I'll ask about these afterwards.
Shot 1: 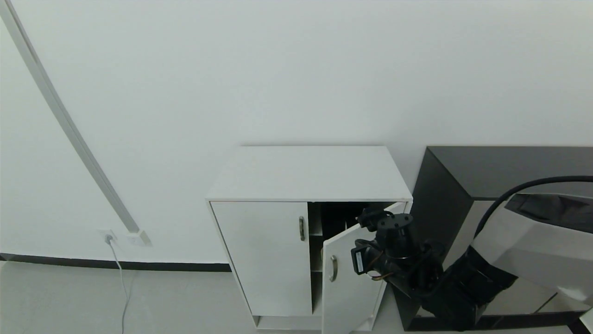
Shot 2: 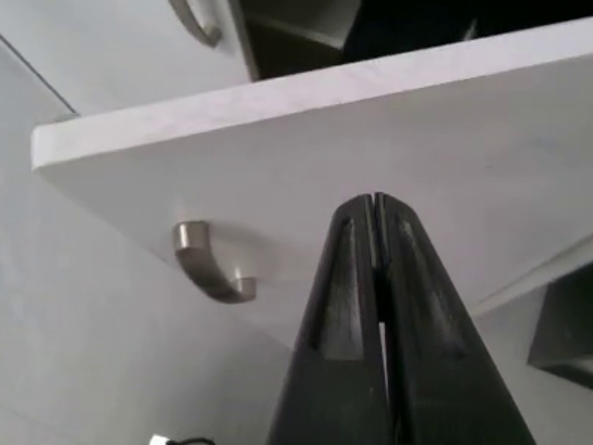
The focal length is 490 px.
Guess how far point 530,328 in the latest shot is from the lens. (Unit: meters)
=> 0.898
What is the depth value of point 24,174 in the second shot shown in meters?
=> 1.044
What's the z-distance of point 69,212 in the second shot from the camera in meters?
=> 1.003
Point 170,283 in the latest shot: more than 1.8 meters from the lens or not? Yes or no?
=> No.
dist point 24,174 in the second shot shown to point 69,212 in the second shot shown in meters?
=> 0.137
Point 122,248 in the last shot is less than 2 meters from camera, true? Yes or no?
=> Yes.
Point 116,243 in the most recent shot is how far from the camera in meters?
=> 0.965
